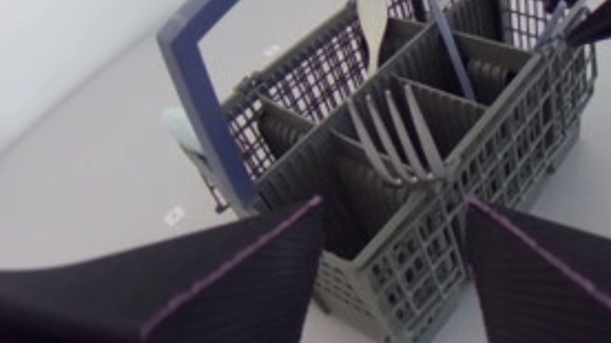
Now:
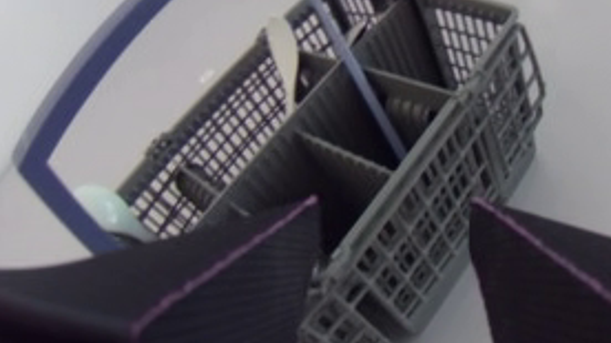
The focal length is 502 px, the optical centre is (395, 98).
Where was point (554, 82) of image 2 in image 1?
[603, 87]
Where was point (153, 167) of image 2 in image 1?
[242, 102]
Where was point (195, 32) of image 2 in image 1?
[263, 8]
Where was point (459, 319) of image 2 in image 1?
hidden
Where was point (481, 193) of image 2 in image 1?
[538, 162]
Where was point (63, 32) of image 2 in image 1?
out of view
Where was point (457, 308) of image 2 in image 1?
hidden
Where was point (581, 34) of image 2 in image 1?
out of view
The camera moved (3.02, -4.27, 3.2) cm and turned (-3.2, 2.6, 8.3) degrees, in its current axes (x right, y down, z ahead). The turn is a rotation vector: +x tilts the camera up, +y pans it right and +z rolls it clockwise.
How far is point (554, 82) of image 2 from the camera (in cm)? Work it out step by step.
Match in image 1: (603, 87)
Lens distortion: too large to triangulate
Depth by eye: about 36.7 cm
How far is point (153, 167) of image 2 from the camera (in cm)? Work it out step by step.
Match in image 1: (242, 102)
Lens distortion: too large to triangulate
Depth by eye: about 26.8 cm
